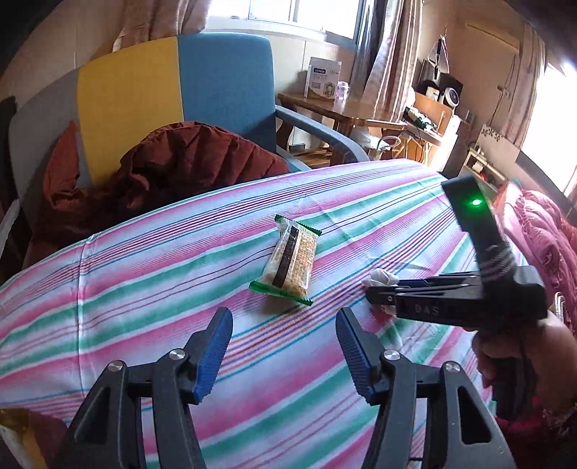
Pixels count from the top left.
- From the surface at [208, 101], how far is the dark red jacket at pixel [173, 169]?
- Estimated: 0.42 meters.
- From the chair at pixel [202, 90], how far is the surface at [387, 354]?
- Estimated: 0.86 meters.
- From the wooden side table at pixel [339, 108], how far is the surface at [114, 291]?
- Estimated: 1.06 meters.
